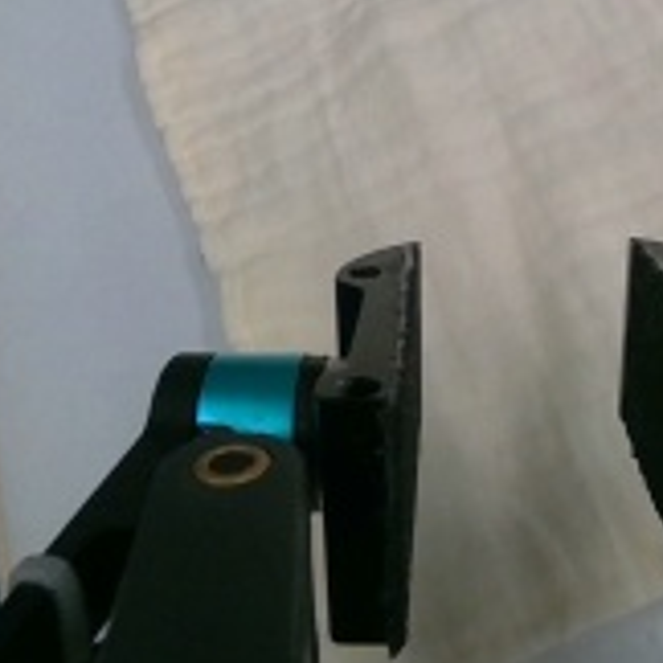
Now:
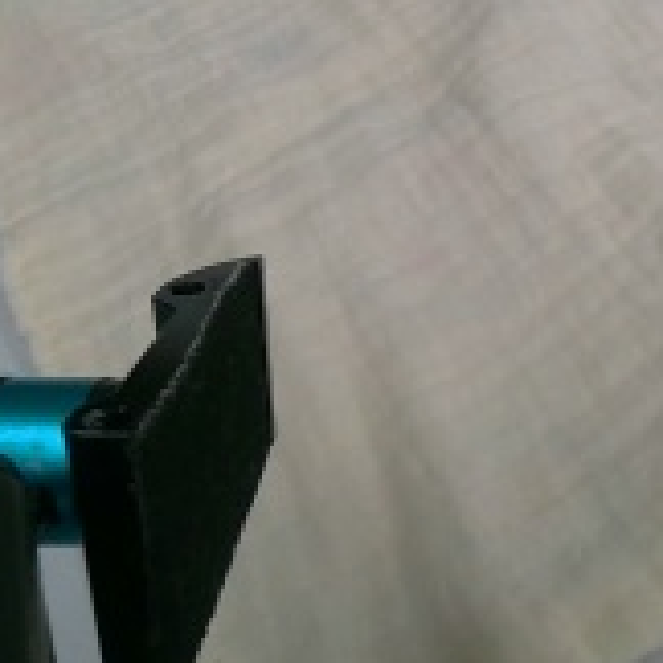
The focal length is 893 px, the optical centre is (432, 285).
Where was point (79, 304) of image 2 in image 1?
[219, 102]
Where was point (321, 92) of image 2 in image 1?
out of view
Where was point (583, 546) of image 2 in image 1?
out of view
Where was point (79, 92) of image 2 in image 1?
out of view
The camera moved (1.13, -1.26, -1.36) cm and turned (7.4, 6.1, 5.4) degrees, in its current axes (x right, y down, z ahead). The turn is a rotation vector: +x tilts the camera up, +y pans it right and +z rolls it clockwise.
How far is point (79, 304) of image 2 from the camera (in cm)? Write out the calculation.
Match in image 1: (219, 102)
Lens distortion: small
Corrected for the turn = (219, 102) rotated by (-7.4, -6.1, -5.4) degrees = (109, 241)
Parallax in y = 241 - 304 = -63 px
Pixels from centre = 241 - 285 = -44 px
Depth = (focal length * move down - pixels from centre * move ahead) / parallax = (893 * (-1.26) - (-44) * (-1.36)) / (-63) = (-1125.18 - 59.84) / (-63) = -1185.02 / (-63) = 18.8 cm
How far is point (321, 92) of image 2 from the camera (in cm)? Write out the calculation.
Match in image 1: out of view, so can't triangulate
Depth ≈ 21.6 cm
